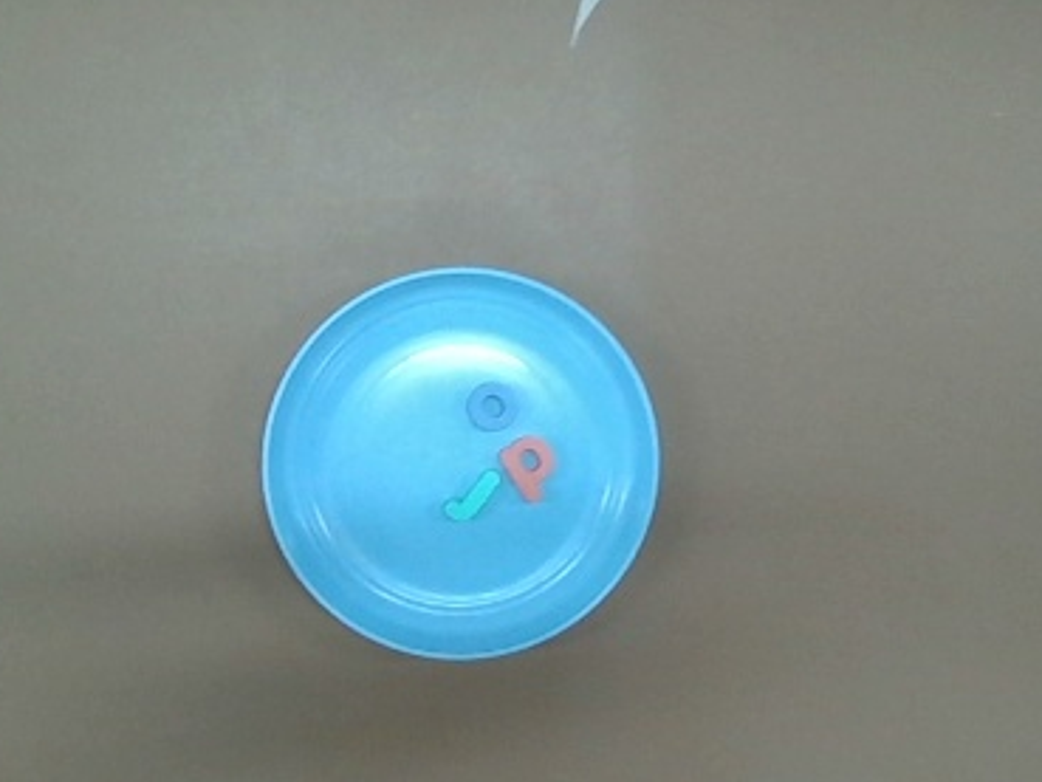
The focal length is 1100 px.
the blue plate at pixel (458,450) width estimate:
19.8 centimetres
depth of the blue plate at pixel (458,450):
56.2 centimetres
